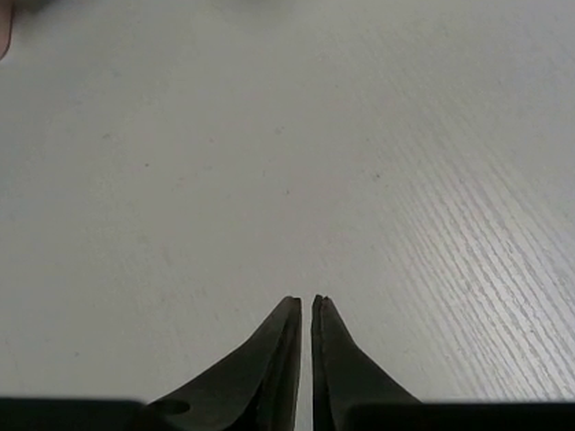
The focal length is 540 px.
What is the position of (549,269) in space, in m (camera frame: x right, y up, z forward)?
(0.133, -0.027, 0.261)

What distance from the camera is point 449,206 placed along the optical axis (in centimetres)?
28.8

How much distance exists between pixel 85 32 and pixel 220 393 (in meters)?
0.40

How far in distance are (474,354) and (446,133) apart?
124 millimetres

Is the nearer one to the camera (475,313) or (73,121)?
(475,313)

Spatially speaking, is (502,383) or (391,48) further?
(391,48)

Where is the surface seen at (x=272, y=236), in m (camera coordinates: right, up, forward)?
(-0.008, -0.013, 0.314)

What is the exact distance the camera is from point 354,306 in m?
0.28

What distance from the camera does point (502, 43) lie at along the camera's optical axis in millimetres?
312

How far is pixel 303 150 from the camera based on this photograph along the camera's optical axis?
1.073ft

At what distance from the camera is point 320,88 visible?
33.8cm

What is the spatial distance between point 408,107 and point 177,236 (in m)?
0.16

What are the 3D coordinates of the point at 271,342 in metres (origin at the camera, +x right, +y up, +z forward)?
(-0.003, -0.026, 0.108)

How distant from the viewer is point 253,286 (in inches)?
12.09

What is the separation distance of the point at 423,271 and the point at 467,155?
0.230 feet

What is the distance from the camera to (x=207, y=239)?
326 mm

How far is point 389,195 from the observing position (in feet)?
0.99

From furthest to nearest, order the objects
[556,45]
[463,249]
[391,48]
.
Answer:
[391,48], [556,45], [463,249]

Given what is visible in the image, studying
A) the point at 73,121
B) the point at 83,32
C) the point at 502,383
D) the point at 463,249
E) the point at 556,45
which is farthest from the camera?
the point at 83,32

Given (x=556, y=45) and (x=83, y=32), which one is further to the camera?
(x=83, y=32)

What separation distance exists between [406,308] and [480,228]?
58 mm

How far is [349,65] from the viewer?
33.8 cm

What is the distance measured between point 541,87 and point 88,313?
29.7cm
